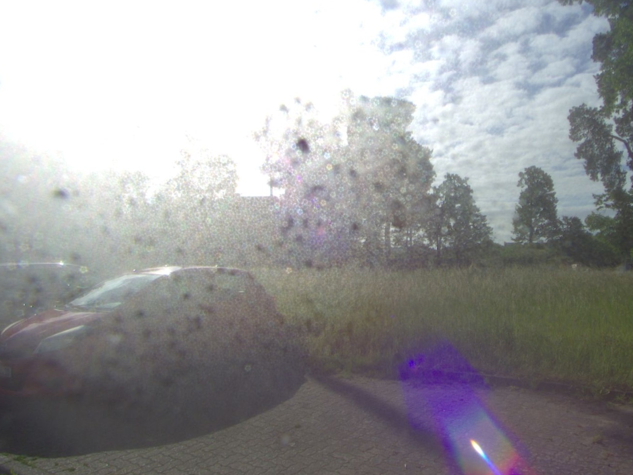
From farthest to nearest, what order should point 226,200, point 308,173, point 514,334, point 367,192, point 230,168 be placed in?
point 230,168 > point 226,200 > point 308,173 > point 367,192 > point 514,334

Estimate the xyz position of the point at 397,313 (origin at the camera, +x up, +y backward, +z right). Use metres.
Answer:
(-1.22, -7.90, 1.35)

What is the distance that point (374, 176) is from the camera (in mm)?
56935

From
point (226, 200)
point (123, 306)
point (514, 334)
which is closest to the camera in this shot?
point (123, 306)

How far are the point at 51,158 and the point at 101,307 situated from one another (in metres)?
75.7

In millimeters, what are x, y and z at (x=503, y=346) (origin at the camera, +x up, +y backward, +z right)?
(-1465, -6502, 2624)

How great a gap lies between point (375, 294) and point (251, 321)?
2428mm

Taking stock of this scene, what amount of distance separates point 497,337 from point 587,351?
46.9 inches

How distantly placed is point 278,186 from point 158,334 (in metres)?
48.3

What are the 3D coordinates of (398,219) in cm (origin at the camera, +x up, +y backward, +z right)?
(218, -5936, 1017)

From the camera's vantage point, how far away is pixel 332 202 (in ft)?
214

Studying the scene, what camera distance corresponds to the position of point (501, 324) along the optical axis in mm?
7006

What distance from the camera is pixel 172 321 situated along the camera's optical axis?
6.26 metres

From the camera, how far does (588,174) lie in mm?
40748

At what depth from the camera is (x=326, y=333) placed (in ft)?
27.0

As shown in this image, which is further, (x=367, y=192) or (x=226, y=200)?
(x=226, y=200)

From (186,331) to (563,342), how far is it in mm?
4847

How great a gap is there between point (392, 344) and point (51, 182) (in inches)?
3074

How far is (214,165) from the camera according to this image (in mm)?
71675

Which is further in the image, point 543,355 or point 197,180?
point 197,180

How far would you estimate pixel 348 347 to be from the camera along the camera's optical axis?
24.7 ft

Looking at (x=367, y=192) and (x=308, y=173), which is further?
(x=308, y=173)

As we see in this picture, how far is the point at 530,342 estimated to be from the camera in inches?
250
